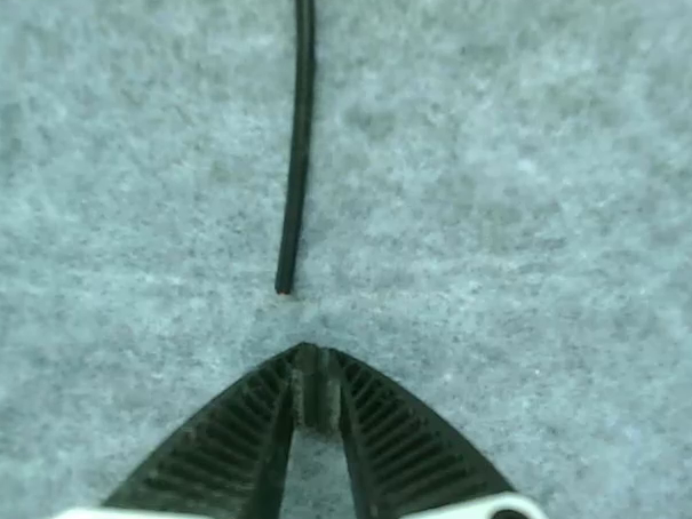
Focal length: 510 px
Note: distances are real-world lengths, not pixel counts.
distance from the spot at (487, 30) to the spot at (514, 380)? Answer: 90 mm
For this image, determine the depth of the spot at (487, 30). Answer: 126 mm
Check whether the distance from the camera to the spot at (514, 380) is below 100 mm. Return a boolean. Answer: false
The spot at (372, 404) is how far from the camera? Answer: 107 mm
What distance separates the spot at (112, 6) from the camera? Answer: 129 mm
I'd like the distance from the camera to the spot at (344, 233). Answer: 139 mm
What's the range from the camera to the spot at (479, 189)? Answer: 134 mm
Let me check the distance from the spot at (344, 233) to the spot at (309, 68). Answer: 43 mm
